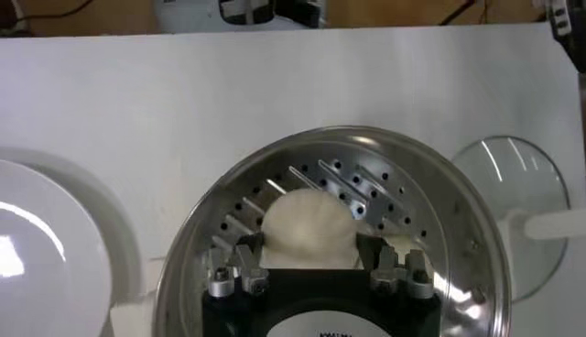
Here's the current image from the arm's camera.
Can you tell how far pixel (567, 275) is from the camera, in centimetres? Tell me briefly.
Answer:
Pixel (567, 275) appears at a camera distance of 54.6 cm.
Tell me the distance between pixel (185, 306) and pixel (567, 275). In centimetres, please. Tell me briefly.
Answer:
Taking depth into account, pixel (185, 306) and pixel (567, 275) are 66.4 cm apart.
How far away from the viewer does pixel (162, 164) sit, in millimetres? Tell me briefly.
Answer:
Along the camera's viewing axis, pixel (162, 164) is 412 mm out.
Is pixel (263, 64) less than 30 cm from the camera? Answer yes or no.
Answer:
no
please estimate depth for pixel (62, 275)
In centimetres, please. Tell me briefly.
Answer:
The distance from the camera to pixel (62, 275) is 37.9 cm.
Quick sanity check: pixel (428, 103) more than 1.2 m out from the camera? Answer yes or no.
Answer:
no
